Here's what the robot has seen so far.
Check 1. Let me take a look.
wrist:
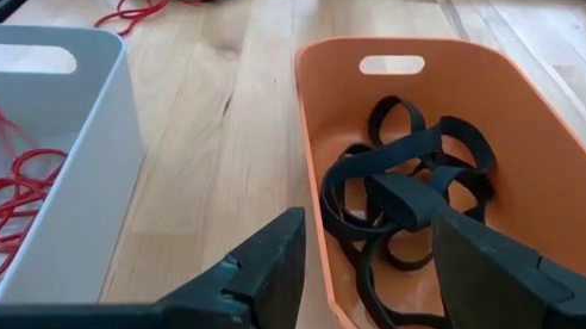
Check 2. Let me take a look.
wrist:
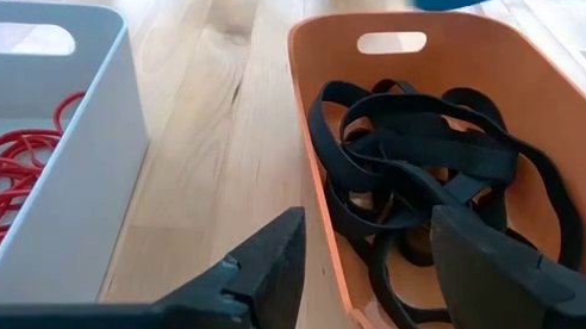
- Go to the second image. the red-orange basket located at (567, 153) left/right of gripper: right
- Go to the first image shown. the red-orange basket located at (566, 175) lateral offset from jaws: right by 119mm
